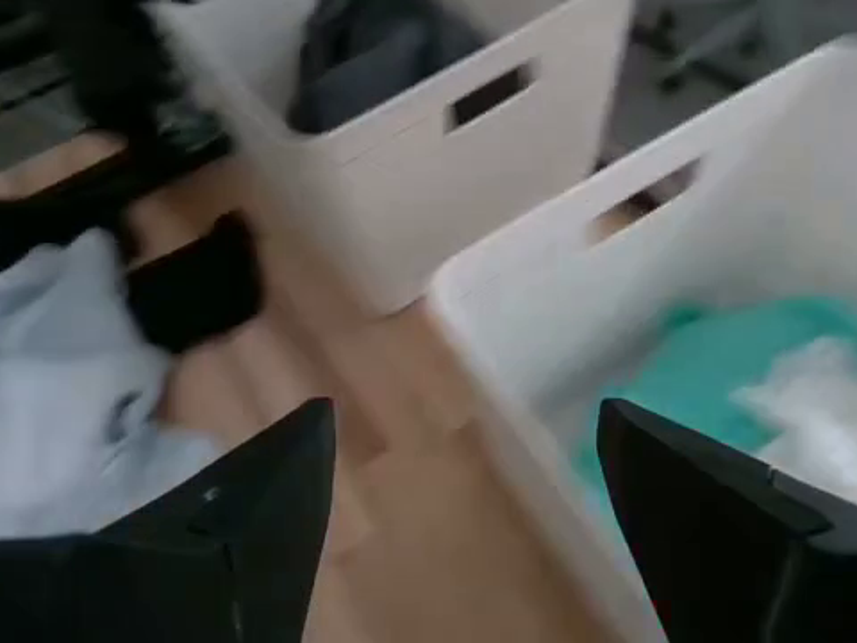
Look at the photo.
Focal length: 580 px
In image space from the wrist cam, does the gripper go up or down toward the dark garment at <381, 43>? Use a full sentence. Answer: In the wrist camera frame, the gripper points at the dark garment at <381, 43> by going up.
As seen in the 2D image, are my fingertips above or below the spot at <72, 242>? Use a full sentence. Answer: The fingertips appear below the spot at <72, 242> in the 2D image.
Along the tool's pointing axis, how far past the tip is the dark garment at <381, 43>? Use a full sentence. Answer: The approach-axis offset between the TCP and the dark garment at <381, 43> is 0.421 meters.
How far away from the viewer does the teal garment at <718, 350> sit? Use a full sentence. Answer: The distance between the lens and the teal garment at <718, 350> is 0.356 meters.
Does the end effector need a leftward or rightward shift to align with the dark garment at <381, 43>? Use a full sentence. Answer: To reach the dark garment at <381, 43>, the hand has to go left.
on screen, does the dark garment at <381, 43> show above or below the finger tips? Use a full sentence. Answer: The dark garment at <381, 43> appears above the finger tips in the camera image.
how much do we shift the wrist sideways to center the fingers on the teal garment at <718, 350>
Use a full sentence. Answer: The lateral move that lines the hand up with the teal garment at <718, 350> is 0.171 meters right.
